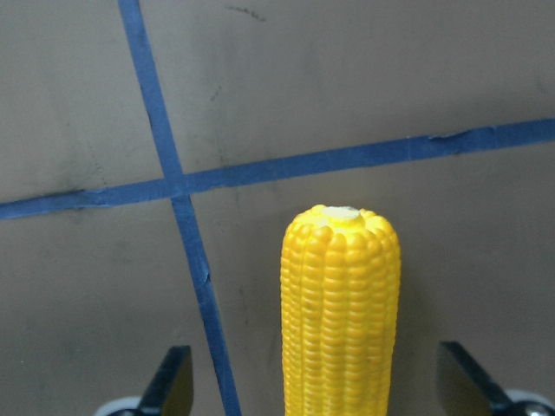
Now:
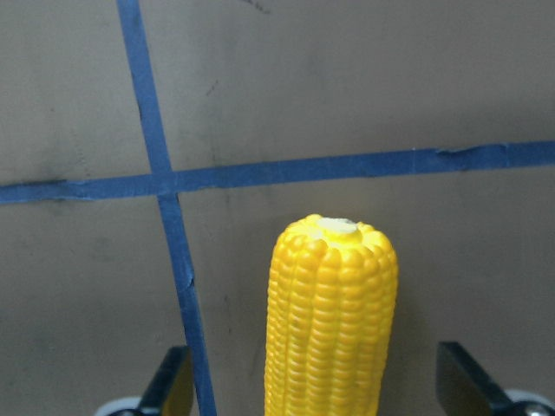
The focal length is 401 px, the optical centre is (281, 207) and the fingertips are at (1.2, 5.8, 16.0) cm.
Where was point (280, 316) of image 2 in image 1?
[293, 301]
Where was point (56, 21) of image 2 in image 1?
[67, 41]
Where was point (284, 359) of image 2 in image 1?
[299, 340]
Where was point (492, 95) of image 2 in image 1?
[478, 82]
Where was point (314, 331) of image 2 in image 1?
[326, 312]
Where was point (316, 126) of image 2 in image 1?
[314, 123]
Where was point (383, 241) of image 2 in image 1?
[384, 224]
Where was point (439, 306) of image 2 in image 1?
[442, 284]
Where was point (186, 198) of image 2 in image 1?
[197, 198]
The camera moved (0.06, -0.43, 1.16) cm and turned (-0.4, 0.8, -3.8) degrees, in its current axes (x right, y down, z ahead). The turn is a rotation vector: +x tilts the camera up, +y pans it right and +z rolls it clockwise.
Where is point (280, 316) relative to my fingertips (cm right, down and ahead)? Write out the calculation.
Same point in image 1: (293, 301)
Lens distortion: small
With the camera's turn undone = (293, 301) rotated by (0.4, -0.8, 3.8) degrees = (281, 298)
Disparity in y = 298 - 316 = -18 px
Pixels from centre = 298 - 207 = 91 px
Depth = (focal length * move down - pixels from centre * move ahead) / disparity = (401 * (-0.43) - 91 * 1.16) / (-18) = (-172.43 - 105.56) / (-18) = -277.99 / (-18) = 15.4 cm
Right of the camera = (x - centre x) * depth / focal length = (280 - 281) * 15.4 / 401 = 0.0 cm
Down from the camera = (y - centre y) * depth / focal length = (316 - 207) * 15.4 / 401 = 4.2 cm
Offset = (right, down, depth) - fingertips = (0.0, 4.2, 15.4) - (1.2, 5.8, 16.0) = (-1.2, -1.6, -0.6) cm
Between the fingers? maybe
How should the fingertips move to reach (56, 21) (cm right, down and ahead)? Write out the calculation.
Same point in image 1: (67, 41)
Lens distortion: small
With the camera's turn undone = (67, 41) rotated by (0.4, -0.8, 3.8) degrees = (71, 22)
Disparity in x = 71 - 56 = 15 px
Pixels from centre = 71 - 281 = -210 px
Depth = (focal length * move right - pixels from centre * move ahead) / disparity = (401 * 0.06 - (-210) * 1.16) / 15 = (24.06 - (-243.6)) / 15 = 267.66 / 15 = 17.8 cm
Right of the camera = (x - centre x) * depth / focal length = (56 - 281) * 17.8 / 401 = -10.0 cm
Down from the camera = (y - centre y) * depth / focal length = (21 - 207) * 17.8 / 401 = -8.3 cm
Offset = (right, down, depth) - fingertips = (-10.0, -8.3, 17.8) - (1.2, 5.8, 16.0) = (-11.2, -14.1, 1.8) cm
Between the fingers? no
